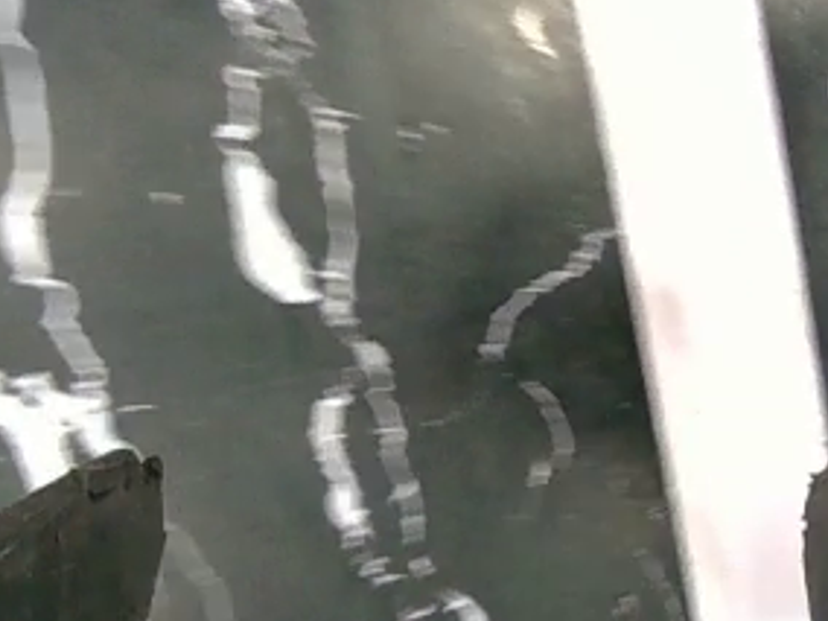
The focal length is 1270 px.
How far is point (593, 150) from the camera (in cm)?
20.0
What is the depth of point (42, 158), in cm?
21.5
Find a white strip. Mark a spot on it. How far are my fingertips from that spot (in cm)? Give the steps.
Where the fingertips would meet: pixel (471, 484), depth ≈ 14.9 cm
White strip: pixel (756, 453), depth ≈ 20.6 cm
Ahead = object depth - fingertip depth = 20.6 - 14.9 = 5.7 cm
Right of the fingertips ≈ 4.3 cm
Down from the fingertips ≈ 0.2 cm
Total distance = sqrt(ahead^2 + right^2 + down^2) = sqrt(5.7^2 + 4.3^2 + 0.2^2) = 7.1 cm
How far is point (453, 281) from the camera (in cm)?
20.8
